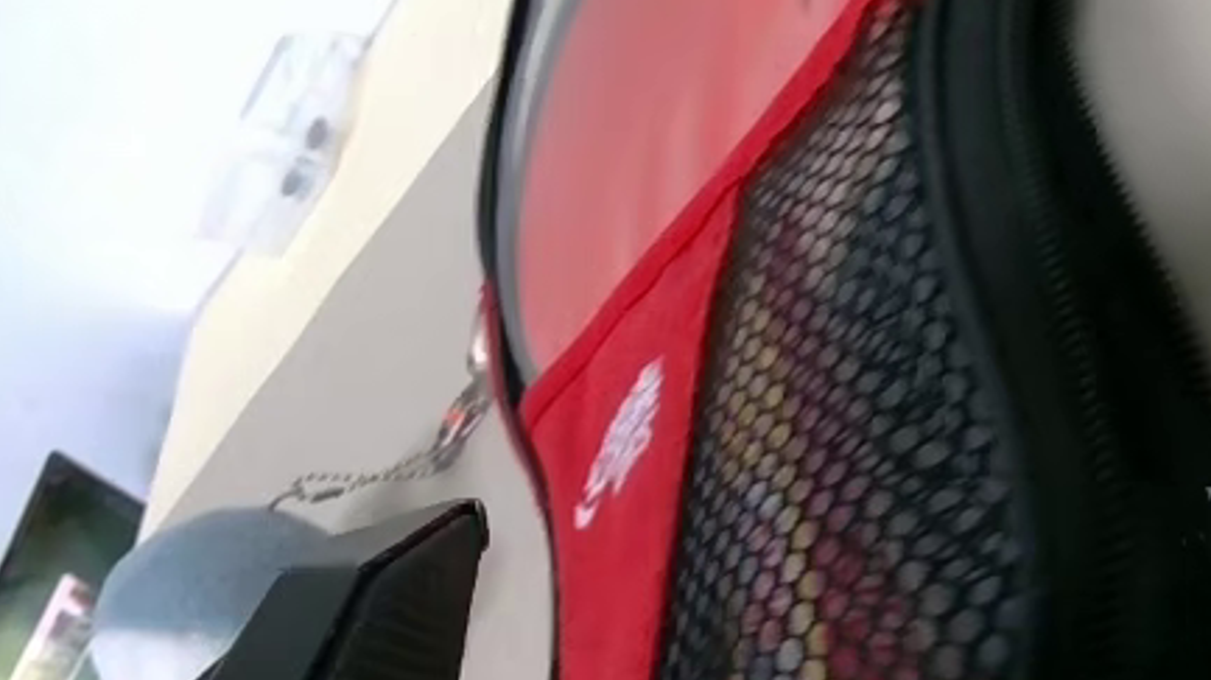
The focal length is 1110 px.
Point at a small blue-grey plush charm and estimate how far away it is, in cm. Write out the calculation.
Location: (174, 603)
Endpoints: (101, 677), (269, 509)
Span in the image = sqrt((269 - 101)**2 + (677 - 509)**2) = 238 px
Physical span ~ 6.0 cm
Distance from the camera = focal length * physical span / span in the image = 1110 * 6.0 / 238 = 28.0 cm
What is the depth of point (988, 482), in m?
0.102
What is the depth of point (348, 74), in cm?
60.4
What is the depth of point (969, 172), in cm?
12.1
